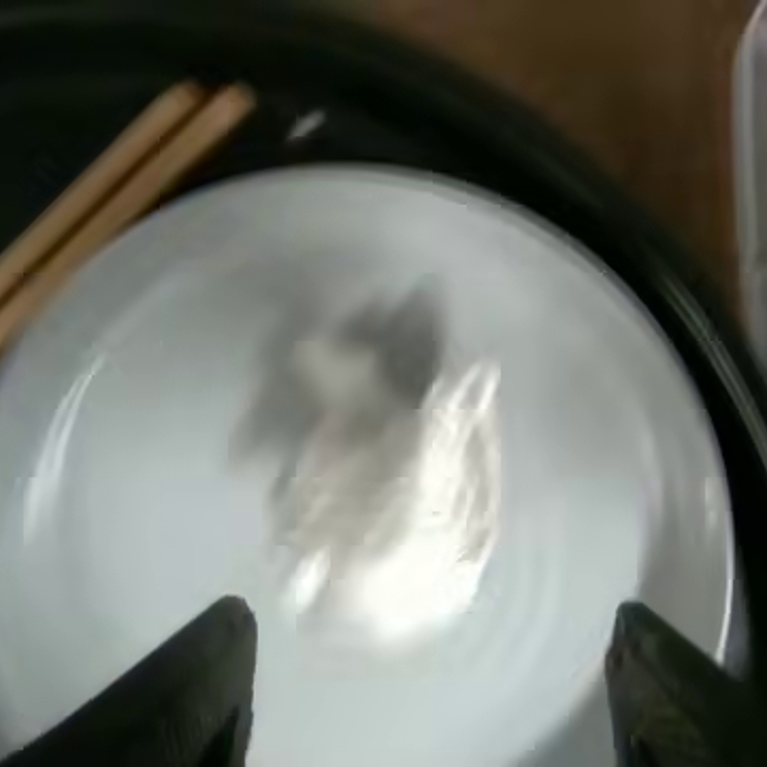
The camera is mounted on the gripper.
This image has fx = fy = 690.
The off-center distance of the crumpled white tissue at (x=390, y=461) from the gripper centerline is 1.0 centimetres left.
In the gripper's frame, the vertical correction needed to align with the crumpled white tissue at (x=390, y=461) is 2.2 centimetres down.
